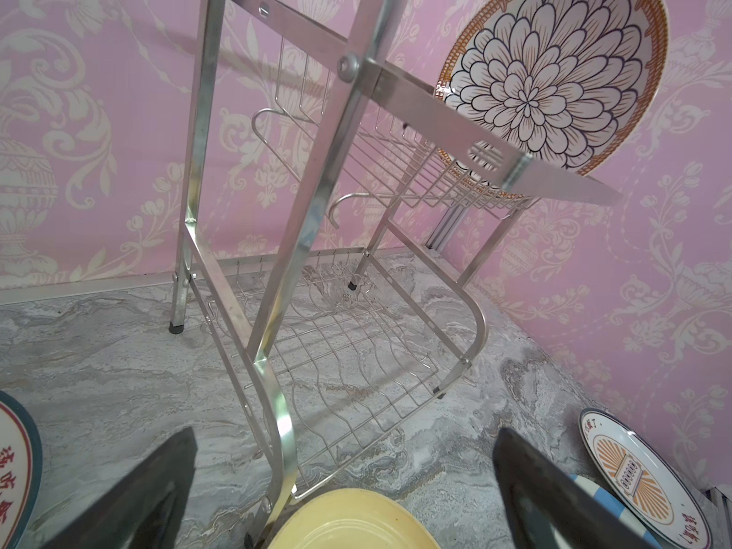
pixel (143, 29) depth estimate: 0.27 m
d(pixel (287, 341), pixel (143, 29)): 0.36 m
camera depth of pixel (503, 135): 0.36 m
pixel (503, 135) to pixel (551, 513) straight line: 0.37 m
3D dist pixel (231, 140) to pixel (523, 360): 0.68 m
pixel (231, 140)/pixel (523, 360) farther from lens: Pixel (523, 360)
